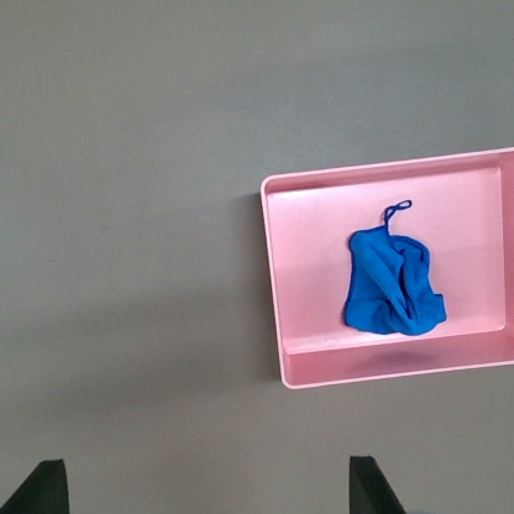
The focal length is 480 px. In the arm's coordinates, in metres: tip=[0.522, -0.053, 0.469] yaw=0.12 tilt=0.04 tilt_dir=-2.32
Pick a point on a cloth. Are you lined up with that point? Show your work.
Cloth: pixel (392, 299)
Spot straight below the gripper: (240, 286)
Error right in the picture ≈ 0.179 m
Error up in the picture ≈ -0.006 m
Picture right, in the arm's axes = (cos(yaw), sin(yaw)) = (cos(0.12), sin(0.12)) = (0.993, 0.120)
Picture up, in the arm's axes = (-sin(yaw), cos(yaw)) = (-0.120, 0.993)
Move = error right × picture right + error up × picture up = 0.179 × (0.993, 0.120) + (-0.006) × (-0.120, 0.993) = (0.178, 0.016) m
Goal = tip + move = (0.522, -0.053) + (0.178, 0.016) = (0.700, -0.037) m
Length of the move = √(0.178² + 0.016²) = 0.179 m
Lined up (within 0.02 m)? 0.179 ≥ 0.02, so no
